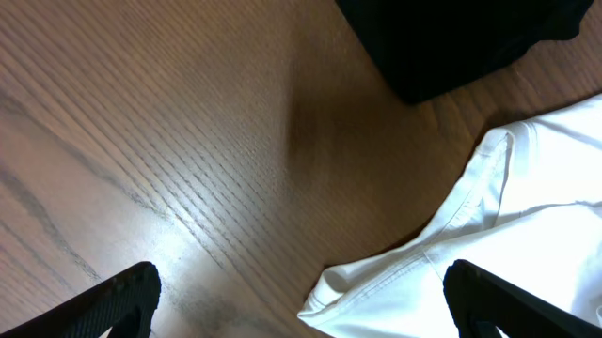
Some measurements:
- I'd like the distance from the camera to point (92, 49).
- About 19.3 centimetres
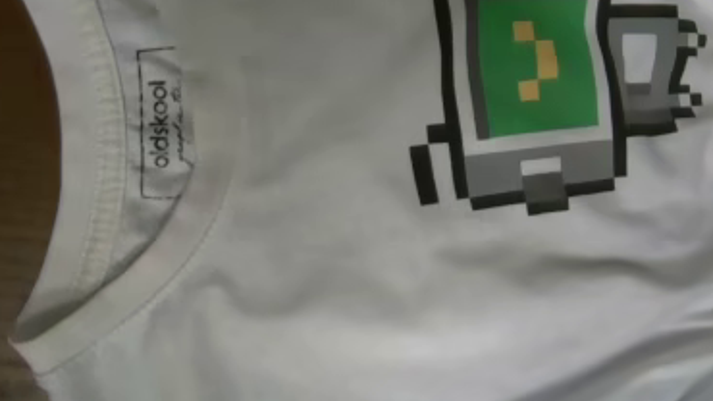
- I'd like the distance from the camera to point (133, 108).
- About 24.1 centimetres
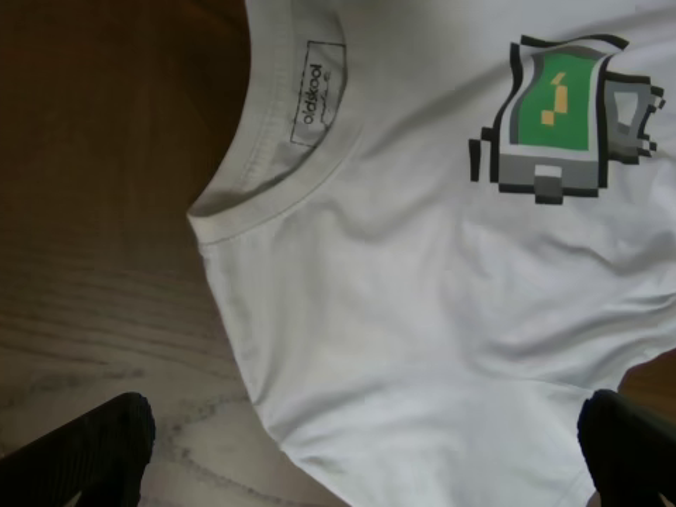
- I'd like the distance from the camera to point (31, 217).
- About 22.8 centimetres
